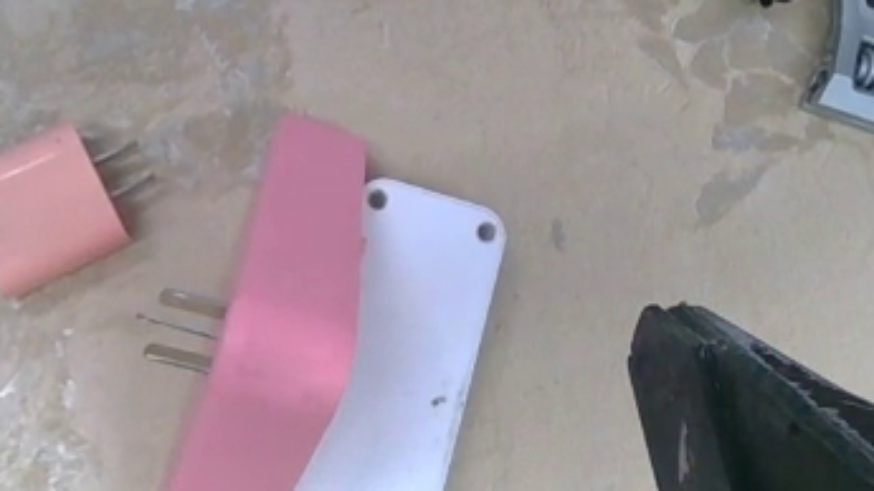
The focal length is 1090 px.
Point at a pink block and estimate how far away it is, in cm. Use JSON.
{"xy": [274, 388], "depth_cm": 24.3}
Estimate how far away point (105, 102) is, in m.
0.36
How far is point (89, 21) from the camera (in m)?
0.37
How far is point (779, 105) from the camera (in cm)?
40.2
